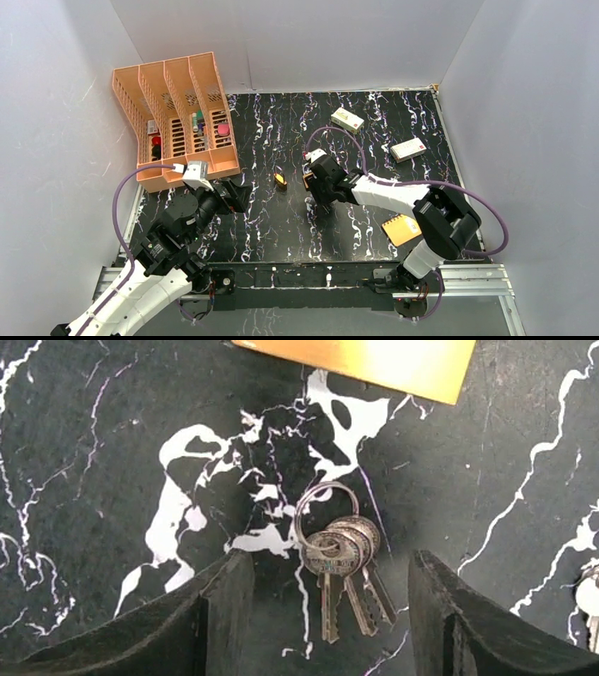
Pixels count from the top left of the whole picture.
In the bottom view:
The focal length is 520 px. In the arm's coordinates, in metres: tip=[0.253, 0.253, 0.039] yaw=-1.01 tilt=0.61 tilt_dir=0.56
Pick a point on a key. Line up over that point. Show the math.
Key: at (337, 560)
Going straight down, the gripper lands at: (329, 535)
Offset right in the picture ≈ 0.003 m
Offset up in the picture ≈ -0.009 m
Picture right, in the arm's axes = (cos(yaw), sin(yaw)) = (cos(-1.01), sin(-1.01)) = (0.532, -0.847)
Picture up, in the arm's axes = (-sin(yaw), cos(yaw)) = (0.847, 0.532)
Move = offset right * picture right + offset up * picture up = 0.003 * (0.532, -0.847) + (-0.009) * (0.847, 0.532) = (-0.006, -0.007) m
New position = tip + move = (0.253, 0.253) + (-0.006, -0.007) = (0.247, 0.246) m
Distance to move = sqrt((-0.006)^2 + (-0.007)^2) = 0.009 m
Already lined up (within 0.02 m)? 0.009 < 0.02, so yes
